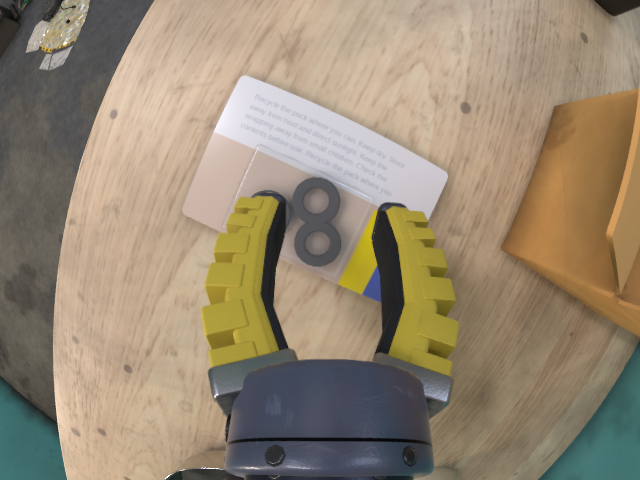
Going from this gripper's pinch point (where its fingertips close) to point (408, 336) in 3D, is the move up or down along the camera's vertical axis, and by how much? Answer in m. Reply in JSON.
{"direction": "down", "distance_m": 0.026}

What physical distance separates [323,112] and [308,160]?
0.106ft

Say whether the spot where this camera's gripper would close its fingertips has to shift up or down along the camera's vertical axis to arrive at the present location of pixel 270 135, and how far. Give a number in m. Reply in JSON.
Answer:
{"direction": "up", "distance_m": 0.066}

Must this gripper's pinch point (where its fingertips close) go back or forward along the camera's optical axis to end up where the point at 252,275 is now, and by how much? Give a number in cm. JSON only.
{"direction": "back", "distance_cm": 3.1}

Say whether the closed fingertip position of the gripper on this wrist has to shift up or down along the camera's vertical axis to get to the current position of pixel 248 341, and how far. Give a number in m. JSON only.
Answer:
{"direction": "down", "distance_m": 0.025}

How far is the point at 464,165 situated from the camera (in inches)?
7.76

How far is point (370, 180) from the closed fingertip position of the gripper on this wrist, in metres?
0.086

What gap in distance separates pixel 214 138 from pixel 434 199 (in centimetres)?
15.0

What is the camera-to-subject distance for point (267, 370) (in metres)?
0.061

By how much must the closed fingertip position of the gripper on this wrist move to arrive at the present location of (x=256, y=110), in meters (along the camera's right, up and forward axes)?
(-0.044, 0.082, 0.060)

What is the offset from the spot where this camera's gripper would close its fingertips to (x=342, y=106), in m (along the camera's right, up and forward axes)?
(0.010, 0.086, 0.065)

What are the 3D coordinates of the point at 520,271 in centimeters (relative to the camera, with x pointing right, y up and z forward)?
(16.1, -2.5, 21.5)

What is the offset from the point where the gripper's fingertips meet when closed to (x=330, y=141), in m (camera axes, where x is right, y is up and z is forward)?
(0.002, 0.062, 0.066)

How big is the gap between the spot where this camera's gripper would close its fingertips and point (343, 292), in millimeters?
96

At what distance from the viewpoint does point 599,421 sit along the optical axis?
25.3cm

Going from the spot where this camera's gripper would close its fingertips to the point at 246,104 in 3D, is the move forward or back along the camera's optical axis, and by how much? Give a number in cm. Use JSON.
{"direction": "forward", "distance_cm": 5.9}

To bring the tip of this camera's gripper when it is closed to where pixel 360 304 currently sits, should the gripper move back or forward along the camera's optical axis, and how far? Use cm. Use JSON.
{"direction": "forward", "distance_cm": 9.1}

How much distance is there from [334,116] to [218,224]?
10.2 cm

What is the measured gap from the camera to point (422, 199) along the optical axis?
198mm

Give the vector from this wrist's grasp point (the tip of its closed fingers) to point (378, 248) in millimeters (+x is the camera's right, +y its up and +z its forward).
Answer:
(20, -3, 3)
